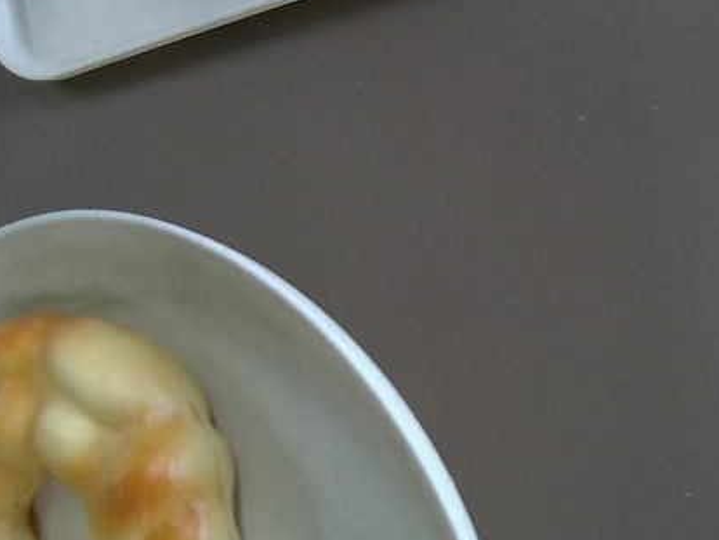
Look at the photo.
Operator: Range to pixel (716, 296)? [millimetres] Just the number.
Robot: 286
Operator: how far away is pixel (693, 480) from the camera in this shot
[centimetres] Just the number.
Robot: 28.9
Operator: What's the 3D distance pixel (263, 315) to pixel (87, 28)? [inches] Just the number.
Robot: 10.4
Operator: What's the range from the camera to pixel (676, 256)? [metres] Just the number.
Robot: 0.291
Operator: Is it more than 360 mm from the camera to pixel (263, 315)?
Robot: No
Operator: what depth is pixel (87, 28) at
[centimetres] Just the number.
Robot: 38.6
